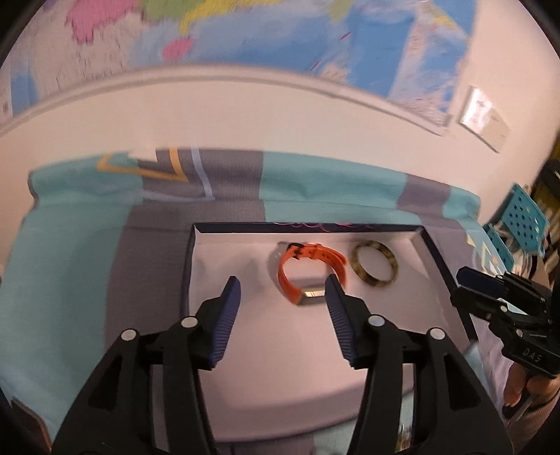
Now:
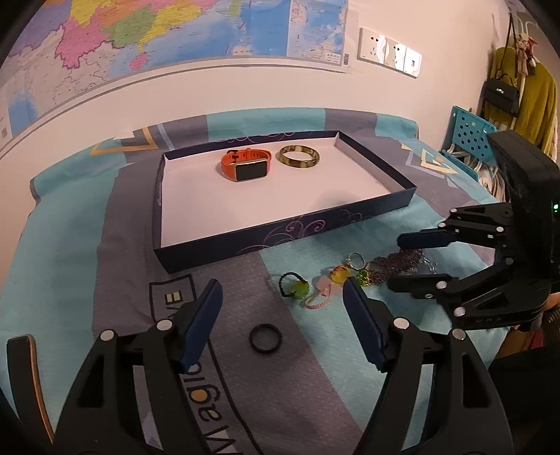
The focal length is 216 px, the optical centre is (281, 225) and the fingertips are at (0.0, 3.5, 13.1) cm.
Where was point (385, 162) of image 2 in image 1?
[456, 285]
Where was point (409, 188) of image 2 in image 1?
[472, 340]
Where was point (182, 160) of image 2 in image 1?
[221, 236]
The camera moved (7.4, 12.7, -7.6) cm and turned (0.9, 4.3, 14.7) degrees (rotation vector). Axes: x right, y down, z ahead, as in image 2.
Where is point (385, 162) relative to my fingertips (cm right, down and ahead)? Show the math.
Same point in image 1: (456, 285)
Lens distortion: too large to triangulate
Depth by eye ~ 28.1 cm
Right of the camera ~ 15.2 cm
Down from the camera ~ -9.3 cm
From the fingertips = (right, down, depth) - fingertips = (15.2, -9.3, 28.1) - (0.0, 3.5, 13.1) = (15.2, -12.8, 15.0) cm
Between the fingers? no
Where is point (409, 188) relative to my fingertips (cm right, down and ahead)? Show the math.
Same point in image 1: (472, 340)
Lens distortion: too large to triangulate
Depth by eye ~ 24.9 cm
Right of the camera ~ 17.0 cm
Down from the camera ~ -5.0 cm
From the fingertips = (right, down, depth) - fingertips = (17.0, -5.0, 24.9) - (0.0, 3.5, 13.1) = (17.0, -8.5, 11.8) cm
Between the fingers? no
